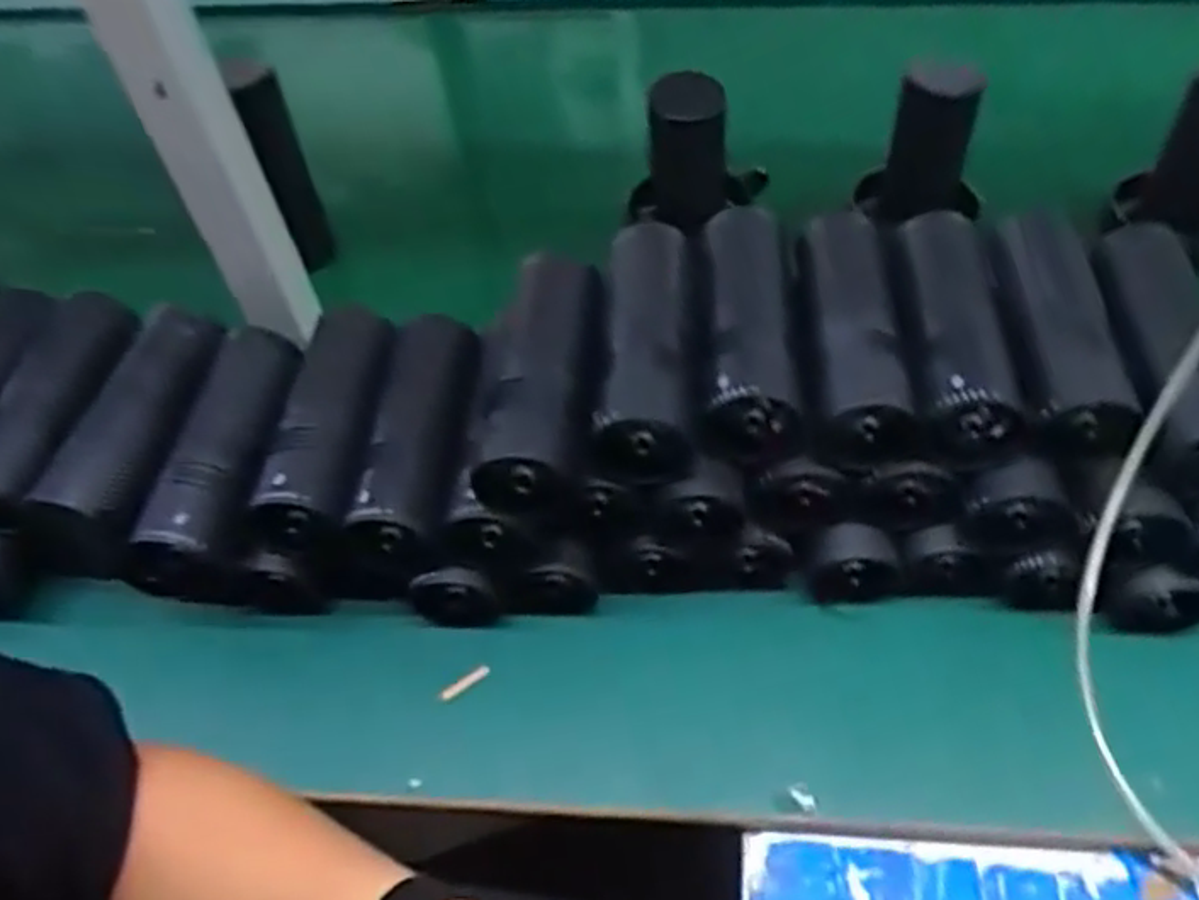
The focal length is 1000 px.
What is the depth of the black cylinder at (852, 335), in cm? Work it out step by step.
Edge pixels: (842, 211), (873, 460)
Real size ~ 14.4 cm
Size in the image = sqrt((873 - 842)**2 + (460 - 211)**2) = 251 px
Distance = focal length * real size / size in the image = 1000 * 14.4 / 251 = 57.4 cm
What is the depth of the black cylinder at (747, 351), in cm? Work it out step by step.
Edge pixels: (750, 207), (754, 463)
Real size ~ 14.9 cm
Size in the image = sqrt((754 - 750)**2 + (463 - 207)**2) = 256 px
Distance = focal length * real size / size in the image = 1000 * 14.9 / 256 = 58.2 cm
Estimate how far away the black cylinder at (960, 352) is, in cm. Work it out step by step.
Edge pixels: (932, 211), (983, 461)
Real size ~ 14.5 cm
Size in the image = sqrt((983 - 932)**2 + (461 - 211)**2) = 255 px
Distance = focal length * real size / size in the image = 1000 * 14.5 / 255 = 56.9 cm
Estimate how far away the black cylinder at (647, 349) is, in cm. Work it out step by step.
Edge pixels: (646, 221), (646, 478)
Real size ~ 14.7 cm
Size in the image = 478 - 221 = 257 px
Distance = focal length * real size / size in the image = 1000 * 14.7 / 257 = 57.2 cm
